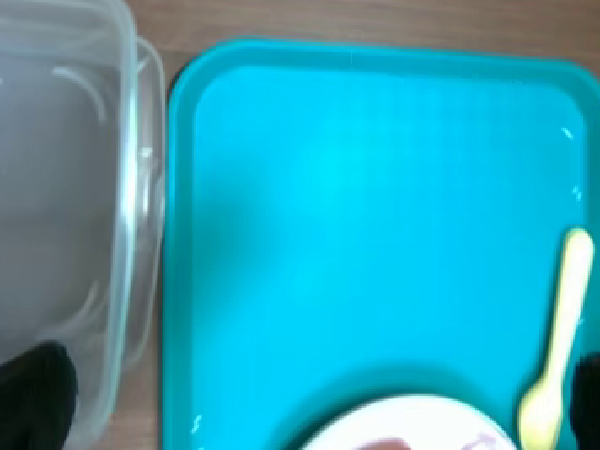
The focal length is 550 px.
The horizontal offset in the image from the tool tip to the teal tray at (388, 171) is 41mm to the right.
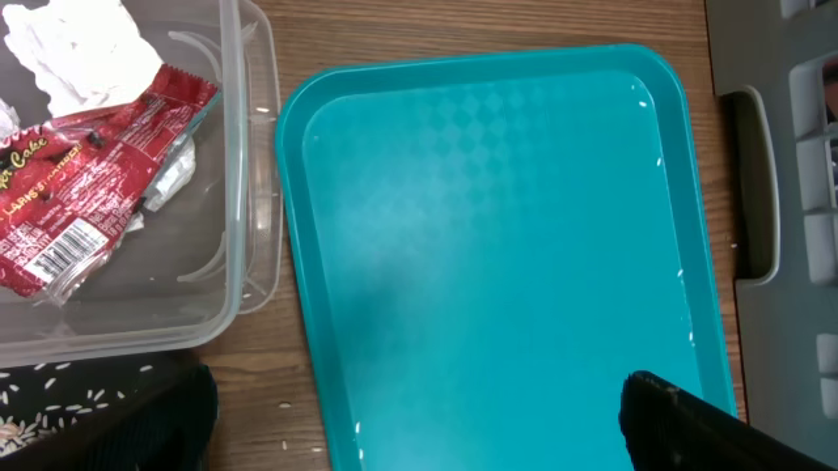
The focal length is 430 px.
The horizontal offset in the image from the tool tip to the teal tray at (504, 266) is 59mm to the right.
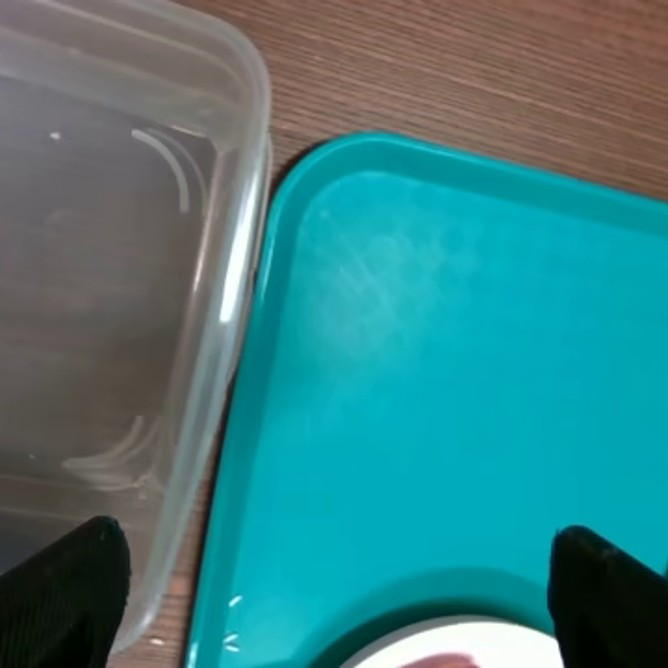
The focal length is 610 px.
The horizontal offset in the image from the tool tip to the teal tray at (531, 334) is 95mm to the right.
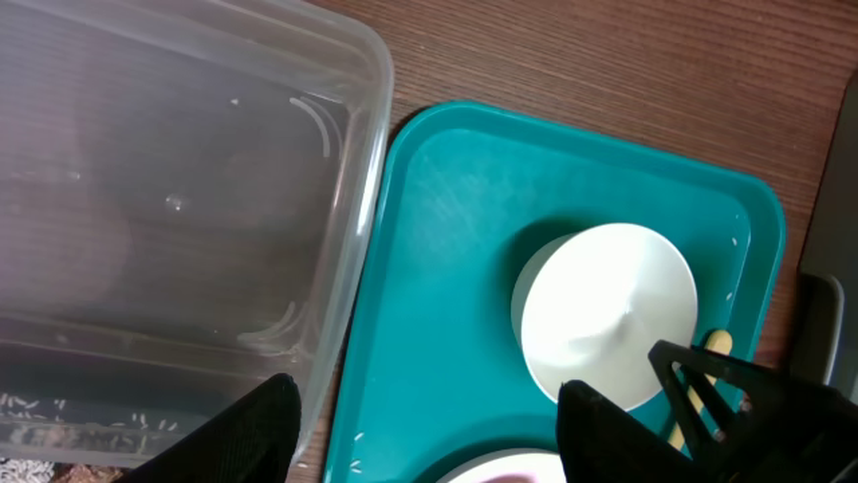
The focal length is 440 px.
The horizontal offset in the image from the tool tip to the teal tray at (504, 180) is 49mm to the right.
